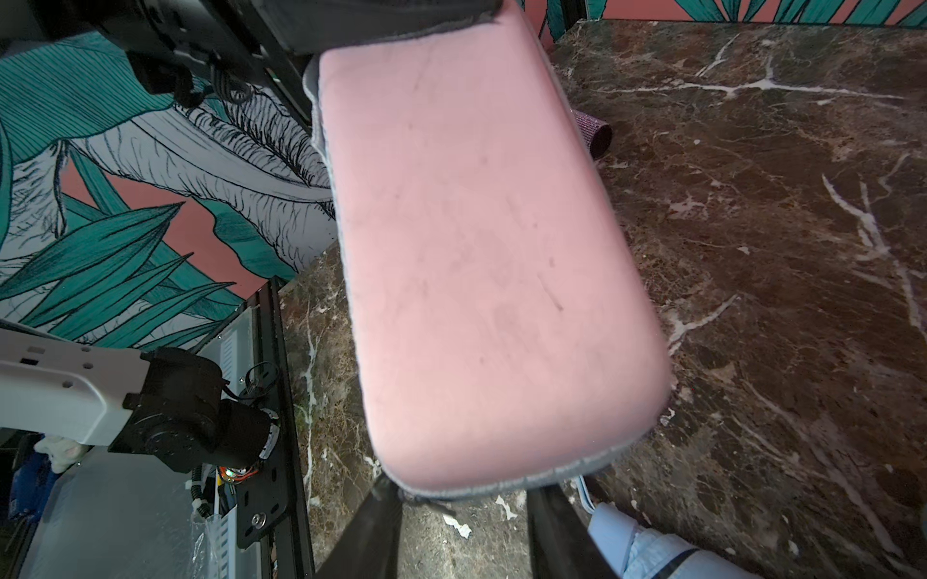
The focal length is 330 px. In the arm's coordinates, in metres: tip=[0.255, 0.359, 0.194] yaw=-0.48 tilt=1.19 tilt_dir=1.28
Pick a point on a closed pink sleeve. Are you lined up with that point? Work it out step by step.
Closed pink sleeve: pixel (477, 261)
Going straight down, the gripper lands at: (461, 483)
Gap right in the picture ≈ 0.025 m
Gap up in the picture ≈ 0.034 m
Picture right, in the arm's axes = (cos(yaw), sin(yaw)) = (cos(-0.48), sin(-0.48)) = (0.887, -0.462)
Picture up, in the arm's axes = (-sin(yaw), cos(yaw)) = (0.462, 0.887)
Move = gap right × picture right + gap up × picture up = 0.025 × (0.887, -0.462) + 0.034 × (0.462, 0.887) = (0.038, 0.019) m
New position = tip + move = (0.255, 0.359) + (0.038, 0.019) = (0.293, 0.378) m
Distance to move = √(0.038² + 0.019²) = 0.042 m
Lined up (within 0.02 m)? 0.042 ≥ 0.02, so no
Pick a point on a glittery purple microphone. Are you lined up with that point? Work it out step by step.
Glittery purple microphone: pixel (593, 132)
Going straight down, the gripper lands at: (461, 483)
Gap right in the picture ≈ 0.106 m
Gap up in the picture ≈ 0.345 m
Picture right, in the arm's axes = (cos(yaw), sin(yaw)) = (cos(-0.48), sin(-0.48)) = (0.887, -0.462)
Picture up, in the arm's axes = (-sin(yaw), cos(yaw)) = (0.462, 0.887)
Move = gap right × picture right + gap up × picture up = 0.106 × (0.887, -0.462) + 0.345 × (0.462, 0.887) = (0.253, 0.257) m
New position = tip + move = (0.255, 0.359) + (0.253, 0.257) = (0.508, 0.616) m
Distance to move = √(0.253² + 0.257²) = 0.361 m
Lined up (within 0.02 m)? 0.361 ≥ 0.02, so no
